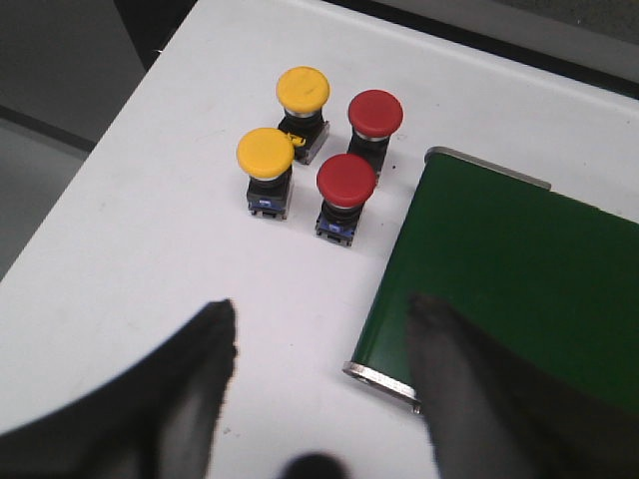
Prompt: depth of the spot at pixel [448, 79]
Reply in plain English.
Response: 44.8 cm.

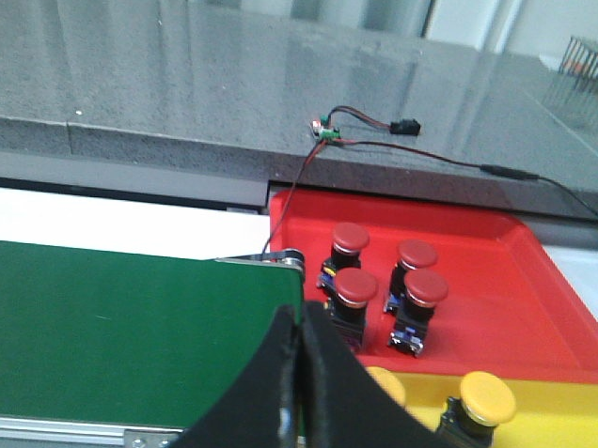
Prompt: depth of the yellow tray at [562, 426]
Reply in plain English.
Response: 39.5 cm.

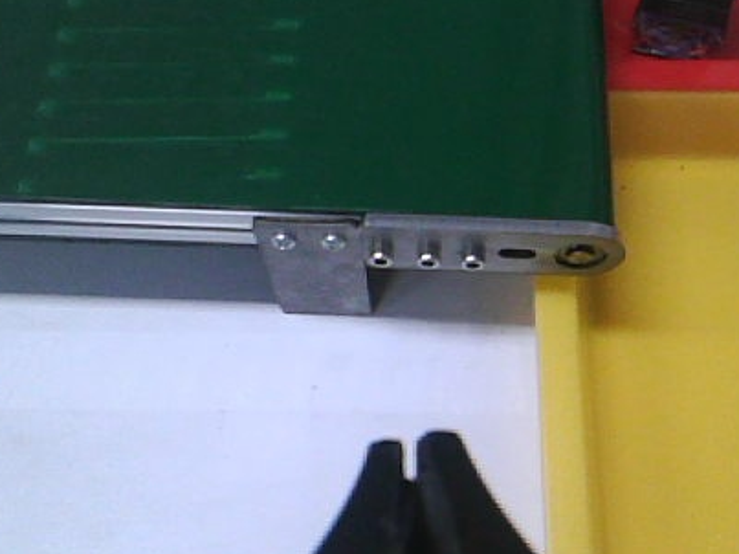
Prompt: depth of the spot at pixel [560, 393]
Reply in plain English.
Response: 29.9 cm.

